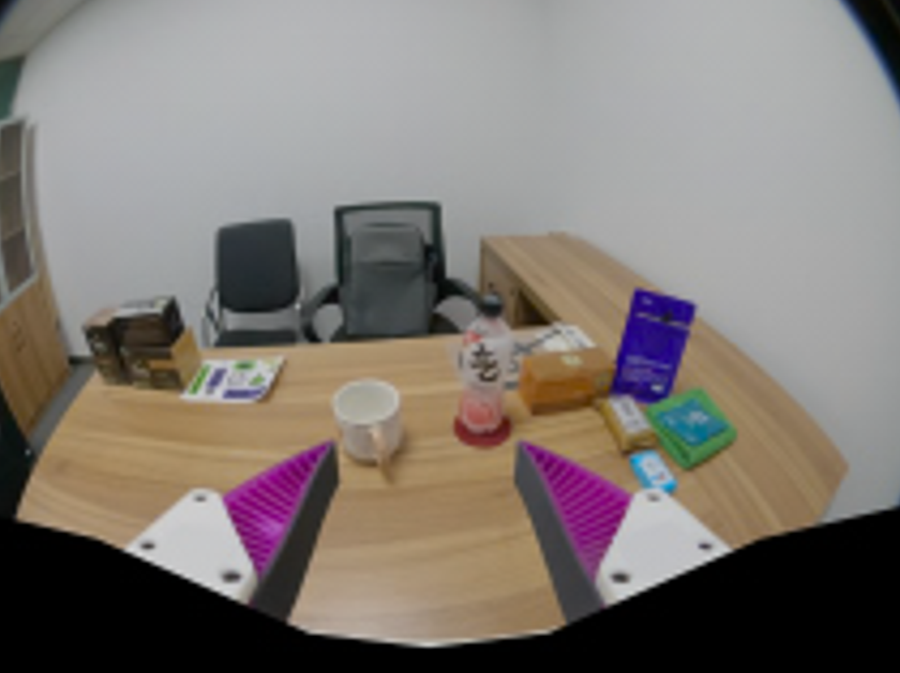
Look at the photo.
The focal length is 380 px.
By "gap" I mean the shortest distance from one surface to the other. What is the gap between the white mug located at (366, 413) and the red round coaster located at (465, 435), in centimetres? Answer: 9.1
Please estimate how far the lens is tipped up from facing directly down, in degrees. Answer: 59
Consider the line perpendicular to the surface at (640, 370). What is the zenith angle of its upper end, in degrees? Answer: 76
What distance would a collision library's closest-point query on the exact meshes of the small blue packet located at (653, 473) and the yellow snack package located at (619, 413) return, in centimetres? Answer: 2.1
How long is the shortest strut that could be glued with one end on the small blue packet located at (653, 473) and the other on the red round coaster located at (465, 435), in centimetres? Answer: 19.1
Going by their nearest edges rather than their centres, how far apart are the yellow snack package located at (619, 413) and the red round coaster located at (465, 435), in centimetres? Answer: 16.0
